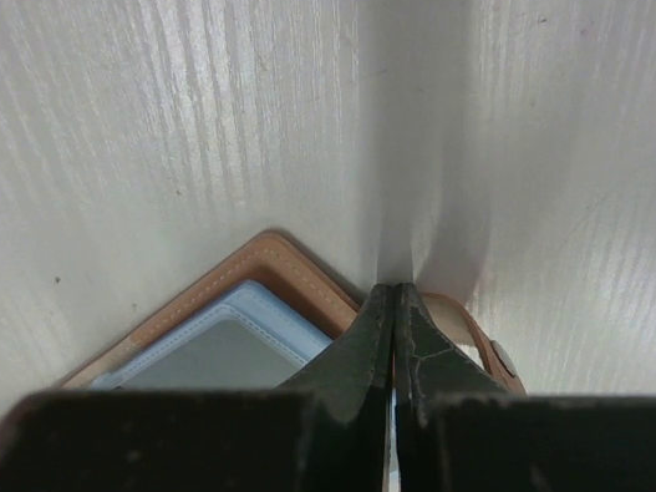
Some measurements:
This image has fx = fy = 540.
Depth of the surface at x=501, y=231 from the viewer? (in mm) Format: JSON
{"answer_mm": 133}

How far from the camera would you say the surface at x=240, y=206 is? (in mm) Format: JSON
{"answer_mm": 133}

The surface at x=145, y=360: more than 70 mm from the lens or not? Format: JSON
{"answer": true}

